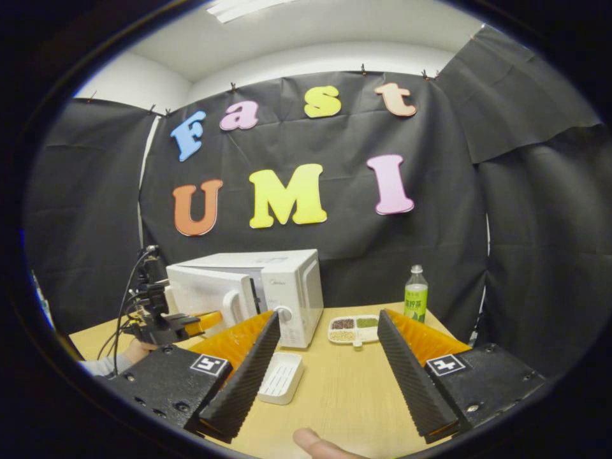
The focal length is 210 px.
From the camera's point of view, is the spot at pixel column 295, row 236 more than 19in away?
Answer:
yes
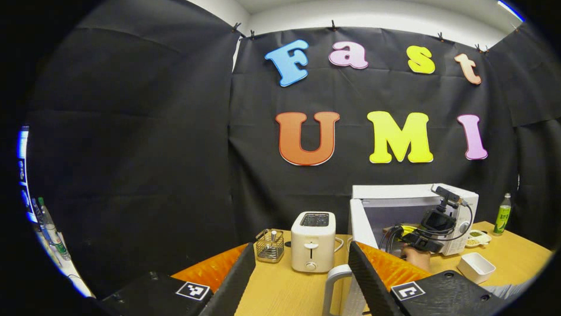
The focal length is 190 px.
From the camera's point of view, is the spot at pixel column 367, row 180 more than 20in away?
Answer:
yes
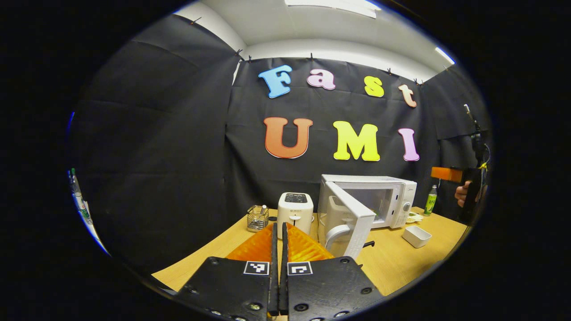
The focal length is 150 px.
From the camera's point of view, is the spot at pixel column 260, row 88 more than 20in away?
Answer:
yes
